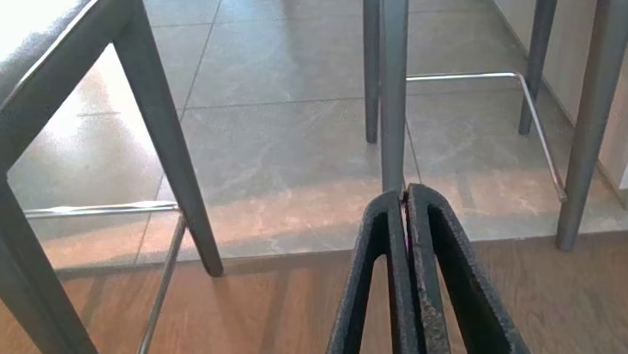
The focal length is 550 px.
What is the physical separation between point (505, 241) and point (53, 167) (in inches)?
41.90

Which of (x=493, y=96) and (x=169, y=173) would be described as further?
(x=493, y=96)

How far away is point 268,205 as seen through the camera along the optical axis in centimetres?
121.3

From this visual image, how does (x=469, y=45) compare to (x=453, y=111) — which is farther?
(x=469, y=45)

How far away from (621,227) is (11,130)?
1.047 meters

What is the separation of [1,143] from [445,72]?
53.44 inches

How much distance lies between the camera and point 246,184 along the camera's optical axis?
128.1cm

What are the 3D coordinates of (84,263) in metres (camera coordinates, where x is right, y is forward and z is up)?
(-0.447, 1.122, -0.172)

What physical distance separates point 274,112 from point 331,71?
26.0 cm

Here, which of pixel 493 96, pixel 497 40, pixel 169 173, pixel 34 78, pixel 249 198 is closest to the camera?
pixel 34 78

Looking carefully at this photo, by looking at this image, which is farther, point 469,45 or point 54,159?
point 469,45

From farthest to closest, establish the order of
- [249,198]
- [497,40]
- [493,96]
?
[497,40]
[493,96]
[249,198]

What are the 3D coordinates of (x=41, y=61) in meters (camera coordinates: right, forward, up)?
(-0.241, 0.528, 0.102)

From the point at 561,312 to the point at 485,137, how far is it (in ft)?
1.768

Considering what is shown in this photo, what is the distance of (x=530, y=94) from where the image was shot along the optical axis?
126.1 centimetres

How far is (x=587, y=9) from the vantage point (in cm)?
116.3

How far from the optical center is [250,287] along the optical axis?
103.1cm

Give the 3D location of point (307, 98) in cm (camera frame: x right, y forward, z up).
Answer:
(-1.1, 156.6, 21.4)

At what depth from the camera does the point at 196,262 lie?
1.098m

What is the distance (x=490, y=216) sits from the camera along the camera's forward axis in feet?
3.674

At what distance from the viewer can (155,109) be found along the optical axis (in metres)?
0.808

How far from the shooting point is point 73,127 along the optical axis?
153.4cm

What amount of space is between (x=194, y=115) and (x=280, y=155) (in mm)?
319
